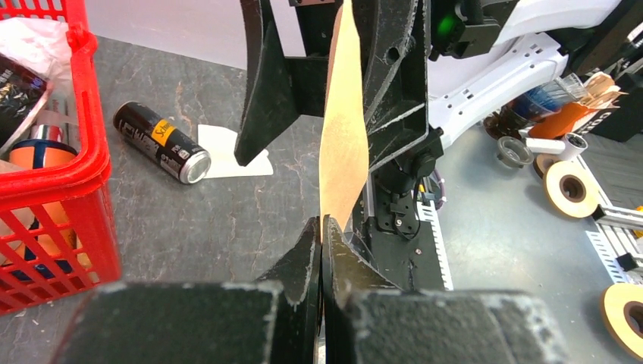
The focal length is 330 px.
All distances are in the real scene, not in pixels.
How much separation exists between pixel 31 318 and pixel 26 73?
0.261m

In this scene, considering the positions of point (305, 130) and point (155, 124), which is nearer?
point (155, 124)

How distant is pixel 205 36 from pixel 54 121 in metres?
0.400

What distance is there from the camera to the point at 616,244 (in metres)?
0.646

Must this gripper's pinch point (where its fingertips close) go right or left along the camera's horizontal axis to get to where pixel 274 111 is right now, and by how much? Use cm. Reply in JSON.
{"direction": "left", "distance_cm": 3.9}

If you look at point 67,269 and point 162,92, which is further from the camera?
point 162,92

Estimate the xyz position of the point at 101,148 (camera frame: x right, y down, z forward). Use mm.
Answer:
(-146, -22, 211)

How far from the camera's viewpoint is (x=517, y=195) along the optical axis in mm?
666

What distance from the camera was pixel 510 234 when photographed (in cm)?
59.3

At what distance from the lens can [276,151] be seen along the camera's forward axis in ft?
1.878

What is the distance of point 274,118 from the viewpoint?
256mm

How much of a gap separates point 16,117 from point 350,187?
0.391m

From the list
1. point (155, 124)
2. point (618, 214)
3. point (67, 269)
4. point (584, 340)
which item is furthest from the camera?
point (618, 214)

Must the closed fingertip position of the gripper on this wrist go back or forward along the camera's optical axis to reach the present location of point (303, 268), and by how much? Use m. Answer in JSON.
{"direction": "back", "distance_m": 0.063}

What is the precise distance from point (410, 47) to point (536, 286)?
20.45 inches

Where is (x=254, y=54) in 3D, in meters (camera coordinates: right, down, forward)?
(-0.052, -0.093, 0.236)

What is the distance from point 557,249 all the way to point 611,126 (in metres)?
2.785

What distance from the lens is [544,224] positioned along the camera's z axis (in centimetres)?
63.1

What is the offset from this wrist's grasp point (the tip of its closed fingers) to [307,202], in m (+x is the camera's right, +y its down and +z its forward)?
(-0.029, 0.013, 0.373)

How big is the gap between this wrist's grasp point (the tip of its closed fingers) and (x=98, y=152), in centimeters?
15.9

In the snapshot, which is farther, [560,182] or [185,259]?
[560,182]

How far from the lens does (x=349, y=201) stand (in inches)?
5.43

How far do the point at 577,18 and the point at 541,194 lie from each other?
0.412 m

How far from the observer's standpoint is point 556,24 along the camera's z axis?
368mm

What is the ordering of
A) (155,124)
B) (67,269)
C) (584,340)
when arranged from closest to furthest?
(67,269) → (155,124) → (584,340)

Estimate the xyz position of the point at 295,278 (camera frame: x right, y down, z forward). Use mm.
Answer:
(-8, 23, 79)

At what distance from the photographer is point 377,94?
18.2 cm
